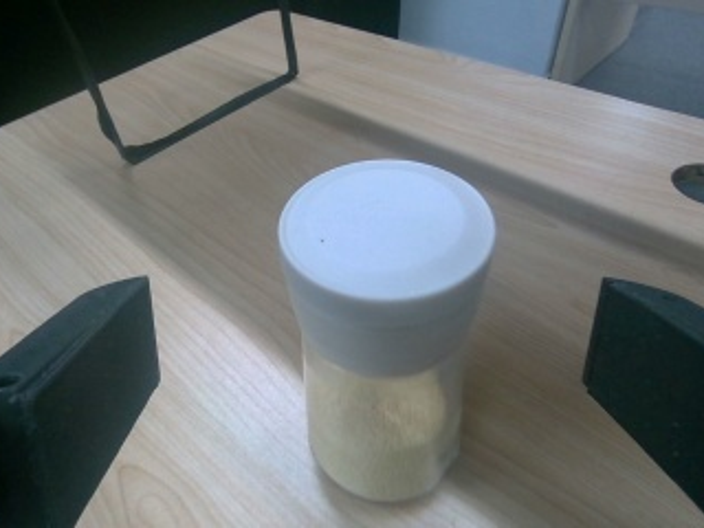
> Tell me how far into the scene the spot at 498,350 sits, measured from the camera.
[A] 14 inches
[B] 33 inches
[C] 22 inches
A
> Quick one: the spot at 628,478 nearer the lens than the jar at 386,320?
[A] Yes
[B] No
B
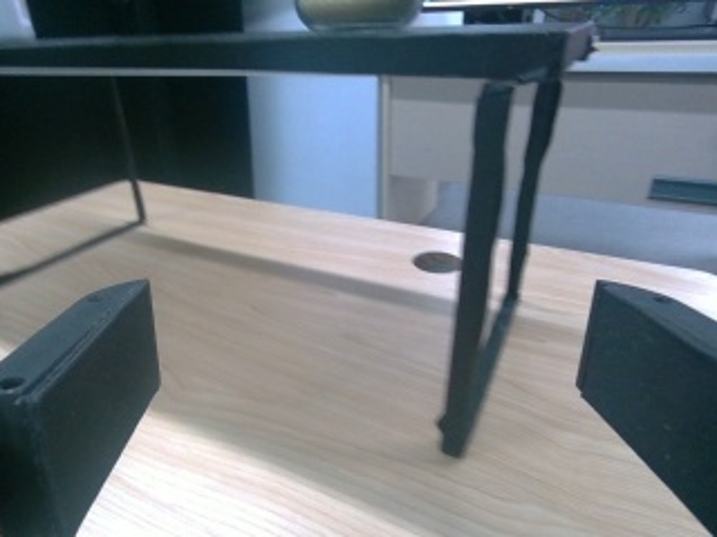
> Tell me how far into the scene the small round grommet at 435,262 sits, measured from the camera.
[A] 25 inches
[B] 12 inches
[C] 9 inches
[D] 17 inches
A
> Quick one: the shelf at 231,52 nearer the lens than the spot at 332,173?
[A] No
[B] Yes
B
